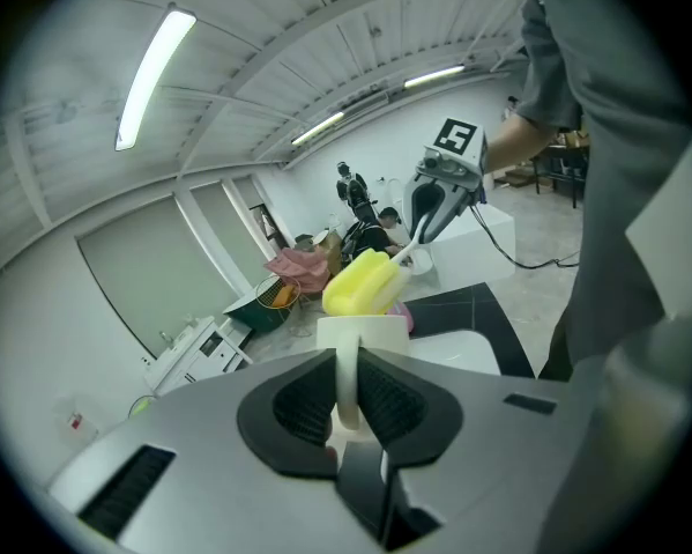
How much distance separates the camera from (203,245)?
2.214 m

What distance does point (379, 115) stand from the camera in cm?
295.6

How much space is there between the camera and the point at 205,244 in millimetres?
2195

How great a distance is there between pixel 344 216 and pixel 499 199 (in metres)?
3.855

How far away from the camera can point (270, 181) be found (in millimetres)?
3666

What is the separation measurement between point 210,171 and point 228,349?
2.983 meters

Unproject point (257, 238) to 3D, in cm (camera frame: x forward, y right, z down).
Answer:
(315.7, -176.6, -74.4)

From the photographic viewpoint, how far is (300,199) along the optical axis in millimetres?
4615

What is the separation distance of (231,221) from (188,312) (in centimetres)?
175.4

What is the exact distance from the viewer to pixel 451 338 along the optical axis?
498 mm

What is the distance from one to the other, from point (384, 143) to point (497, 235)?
148.33 inches

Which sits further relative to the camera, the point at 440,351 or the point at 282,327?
the point at 282,327

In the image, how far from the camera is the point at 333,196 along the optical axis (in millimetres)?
4580

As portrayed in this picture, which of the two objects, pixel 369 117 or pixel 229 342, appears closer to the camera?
pixel 229 342

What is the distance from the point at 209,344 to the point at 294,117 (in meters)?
3.517

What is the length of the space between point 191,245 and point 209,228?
0.399 meters

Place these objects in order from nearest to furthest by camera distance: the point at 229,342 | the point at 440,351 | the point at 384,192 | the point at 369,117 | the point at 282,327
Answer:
the point at 440,351 → the point at 229,342 → the point at 282,327 → the point at 369,117 → the point at 384,192

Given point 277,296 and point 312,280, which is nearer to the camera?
point 277,296

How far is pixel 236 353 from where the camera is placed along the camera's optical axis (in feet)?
6.108

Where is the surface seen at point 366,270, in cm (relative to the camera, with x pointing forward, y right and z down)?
(16.1, 1.9, -0.6)

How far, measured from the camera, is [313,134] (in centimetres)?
343.9

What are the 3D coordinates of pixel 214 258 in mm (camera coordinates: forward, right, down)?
(2314, -2060, -265)

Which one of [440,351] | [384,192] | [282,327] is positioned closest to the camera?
[440,351]
